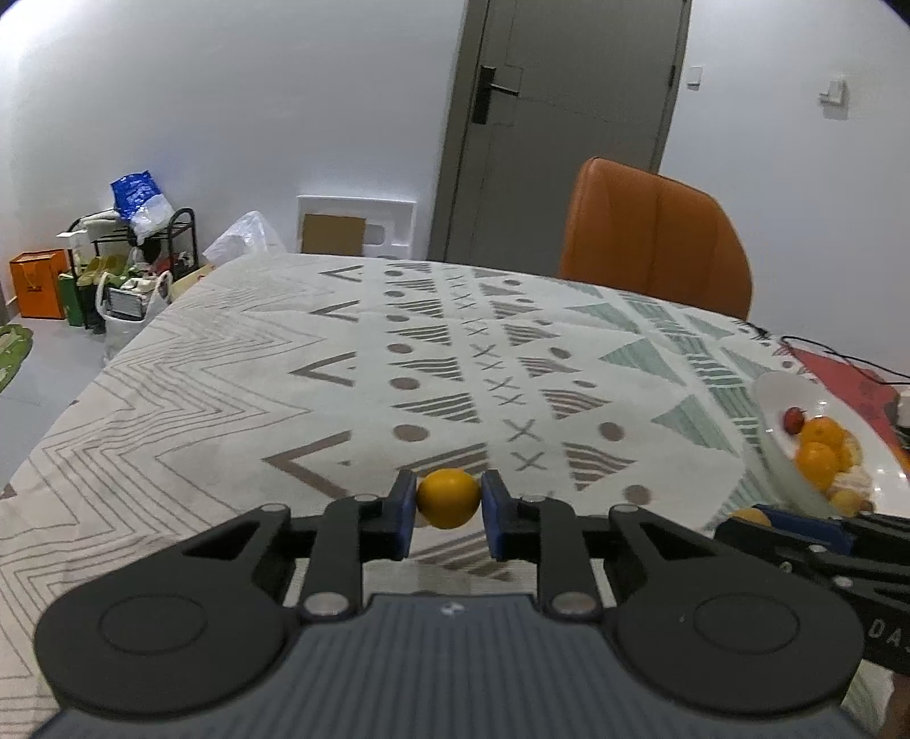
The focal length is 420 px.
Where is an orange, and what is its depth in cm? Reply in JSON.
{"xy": [447, 493], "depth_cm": 13.0}
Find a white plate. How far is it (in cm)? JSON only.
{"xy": [775, 391], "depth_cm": 29.2}
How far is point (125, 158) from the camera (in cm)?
121.8
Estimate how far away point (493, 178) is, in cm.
149.0
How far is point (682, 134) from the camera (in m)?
1.286
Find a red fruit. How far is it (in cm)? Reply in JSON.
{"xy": [794, 416], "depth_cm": 27.8}
